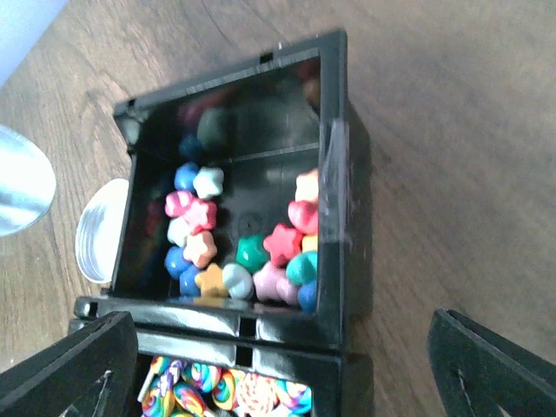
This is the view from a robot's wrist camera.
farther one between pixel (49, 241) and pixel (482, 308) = pixel (49, 241)
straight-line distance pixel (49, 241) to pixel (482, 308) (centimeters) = 38
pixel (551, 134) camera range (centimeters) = 16
